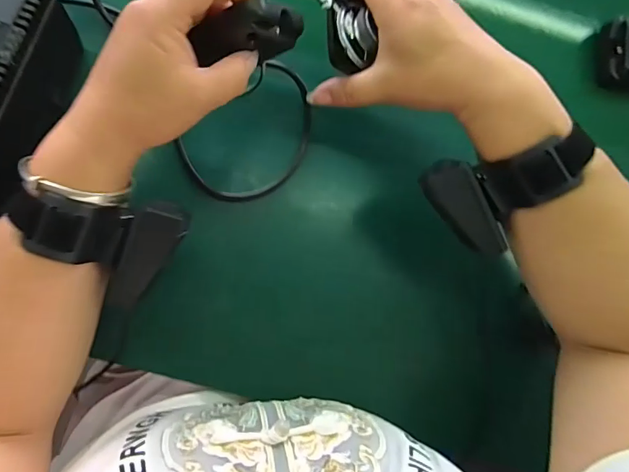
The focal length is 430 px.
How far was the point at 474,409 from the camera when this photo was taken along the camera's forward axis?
365mm

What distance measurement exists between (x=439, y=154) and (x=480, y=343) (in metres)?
0.158

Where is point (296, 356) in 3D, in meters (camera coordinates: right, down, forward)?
(-0.019, 0.116, 0.431)

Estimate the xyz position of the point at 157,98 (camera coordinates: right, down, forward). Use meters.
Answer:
(-0.085, -0.075, 0.220)

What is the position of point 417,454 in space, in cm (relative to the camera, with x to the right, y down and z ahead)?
(6.0, 12.8, 27.3)

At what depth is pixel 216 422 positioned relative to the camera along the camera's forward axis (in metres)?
0.278

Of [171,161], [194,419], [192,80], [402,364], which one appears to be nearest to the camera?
[192,80]

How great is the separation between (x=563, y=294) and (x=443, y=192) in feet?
0.352

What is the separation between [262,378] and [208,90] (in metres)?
0.294

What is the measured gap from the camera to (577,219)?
0.301 metres

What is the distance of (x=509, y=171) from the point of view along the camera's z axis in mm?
281

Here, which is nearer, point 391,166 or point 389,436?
point 389,436

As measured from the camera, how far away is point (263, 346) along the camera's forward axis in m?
0.431

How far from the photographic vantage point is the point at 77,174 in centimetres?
22.6

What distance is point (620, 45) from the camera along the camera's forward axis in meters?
0.423

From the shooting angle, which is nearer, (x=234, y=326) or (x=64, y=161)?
(x=64, y=161)

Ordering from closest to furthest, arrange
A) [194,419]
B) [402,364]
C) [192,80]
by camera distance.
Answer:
[192,80], [194,419], [402,364]

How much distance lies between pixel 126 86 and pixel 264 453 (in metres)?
0.223

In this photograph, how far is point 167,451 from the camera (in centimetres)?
24.3

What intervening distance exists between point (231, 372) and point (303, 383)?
0.229 ft

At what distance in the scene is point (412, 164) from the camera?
1.309 ft

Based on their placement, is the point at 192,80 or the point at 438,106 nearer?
the point at 192,80

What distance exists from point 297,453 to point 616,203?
249 millimetres
